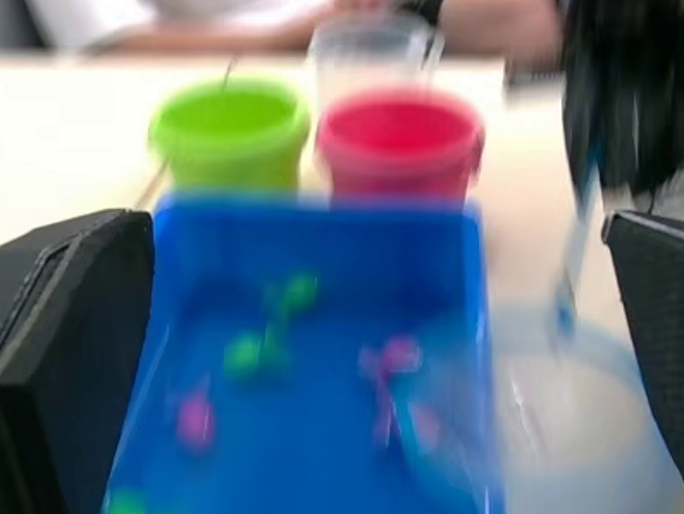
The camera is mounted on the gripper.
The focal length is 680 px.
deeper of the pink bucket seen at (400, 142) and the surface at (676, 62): the pink bucket seen at (400, 142)
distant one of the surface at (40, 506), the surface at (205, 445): the surface at (205, 445)
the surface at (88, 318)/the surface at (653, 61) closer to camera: the surface at (88, 318)
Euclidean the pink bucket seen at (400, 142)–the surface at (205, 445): 26.2 cm
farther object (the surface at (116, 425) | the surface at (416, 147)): the surface at (416, 147)
